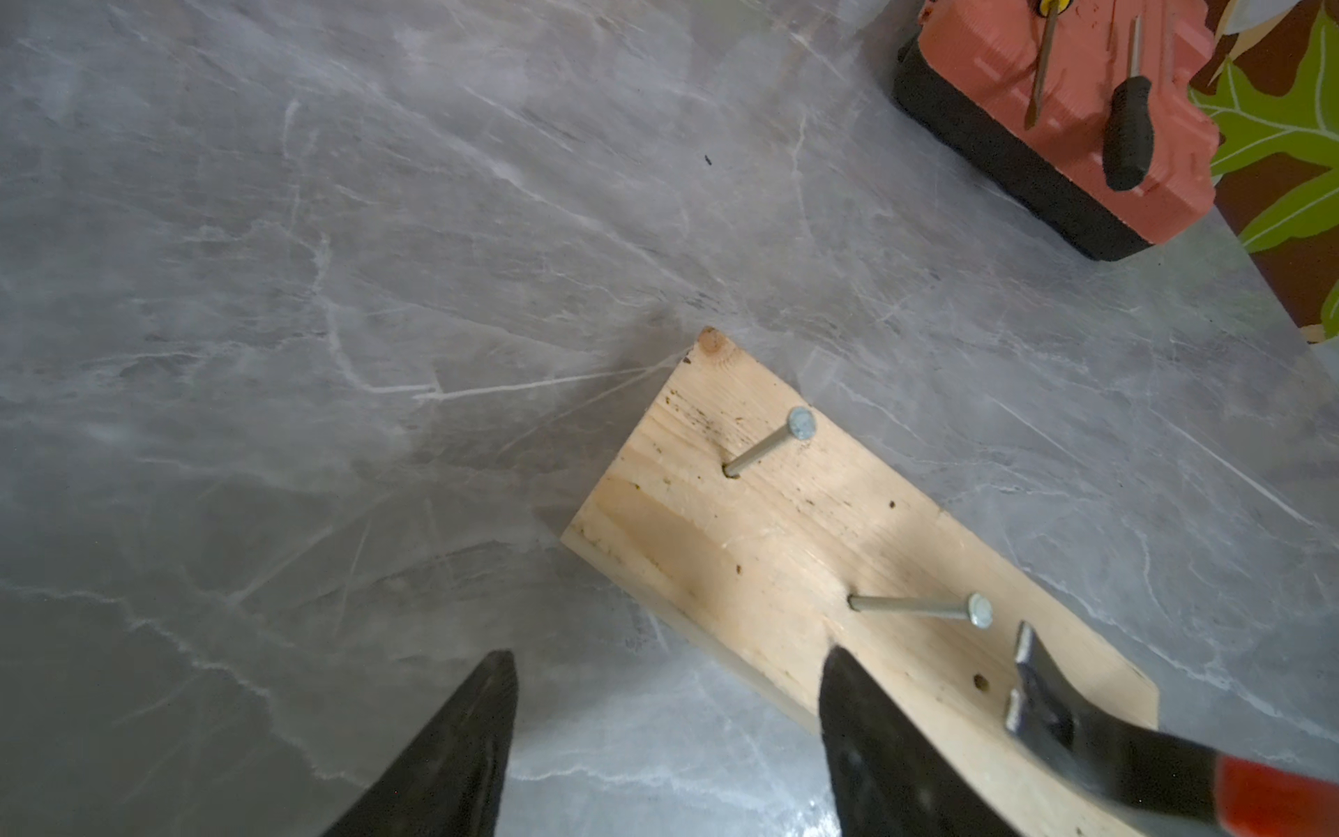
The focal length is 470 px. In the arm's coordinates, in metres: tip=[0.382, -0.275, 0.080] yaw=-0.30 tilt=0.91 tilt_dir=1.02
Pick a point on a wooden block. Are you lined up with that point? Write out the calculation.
Wooden block: at (746, 556)
Spot straight below the gripper: (606, 659)
Error right in the image ≈ 0.033 m
Error up in the image ≈ 0.027 m
Image right, in the arm's axes = (cos(yaw), sin(yaw)) = (cos(-0.30), sin(-0.30)) = (0.955, -0.296)
Image up, in the arm's axes = (-sin(yaw), cos(yaw)) = (0.296, 0.955)
Move = error right × image right + error up × image up = 0.033 × (0.955, -0.296) + 0.027 × (0.296, 0.955) = (0.040, 0.016) m
Target = tip + move = (0.382, -0.275) + (0.040, 0.016) = (0.422, -0.259) m
Length of the move = √(0.040² + 0.016²) = 0.043 m
Lined up (within 0.02 m)? 0.043 ≥ 0.02, so no
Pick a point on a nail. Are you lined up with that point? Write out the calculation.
Nail: at (872, 602)
Spot straight below the gripper: (606, 659)
Error right in the image ≈ 0.071 m
Error up in the image ≈ 0.016 m
Image right, in the arm's axes = (cos(yaw), sin(yaw)) = (cos(-0.30), sin(-0.30)) = (0.955, -0.296)
Image up, in the arm's axes = (-sin(yaw), cos(yaw)) = (0.296, 0.955)
Move = error right × image right + error up × image up = 0.071 × (0.955, -0.296) + 0.016 × (0.296, 0.955) = (0.073, -0.006) m
Target = tip + move = (0.382, -0.275) + (0.073, -0.006) = (0.455, -0.281) m
Length of the move = √(0.073² + (-0.006)²) = 0.073 m
Lined up (within 0.02 m)? 0.073 ≥ 0.02, so no
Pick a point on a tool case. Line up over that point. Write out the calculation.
Tool case: at (969, 59)
Spot straight below the gripper: (606, 659)
Error right in the image ≈ 0.185 m
Error up in the image ≈ 0.283 m
Image right, in the arm's axes = (cos(yaw), sin(yaw)) = (cos(-0.30), sin(-0.30)) = (0.955, -0.296)
Image up, in the arm's axes = (-sin(yaw), cos(yaw)) = (0.296, 0.955)
Move = error right × image right + error up × image up = 0.185 × (0.955, -0.296) + 0.283 × (0.296, 0.955) = (0.260, 0.216) m
Target = tip + move = (0.382, -0.275) + (0.260, 0.216) = (0.642, -0.059) m
Length of the move = √(0.260² + 0.216²) = 0.338 m
Already lined up (within 0.02 m)? 0.338 ≥ 0.02, so no
